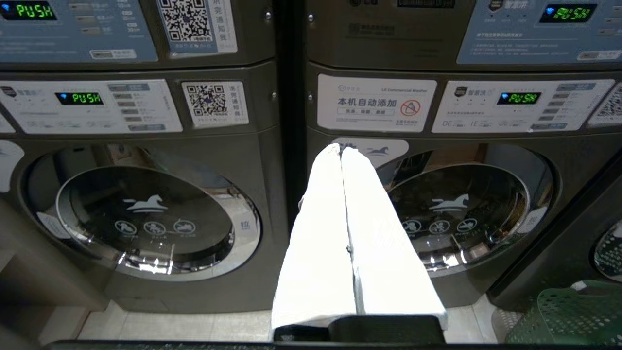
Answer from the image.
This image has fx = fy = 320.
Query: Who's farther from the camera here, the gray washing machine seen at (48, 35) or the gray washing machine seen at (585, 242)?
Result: the gray washing machine seen at (585, 242)
